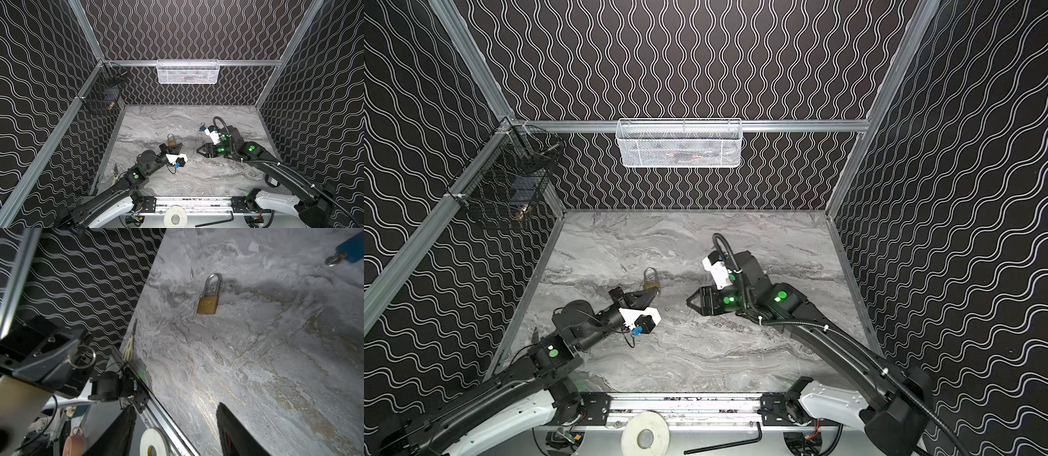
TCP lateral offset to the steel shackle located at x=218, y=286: 0.122 m right.
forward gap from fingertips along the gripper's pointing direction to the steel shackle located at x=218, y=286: 0.314 m.
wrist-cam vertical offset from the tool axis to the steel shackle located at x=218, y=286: 0.050 m up.
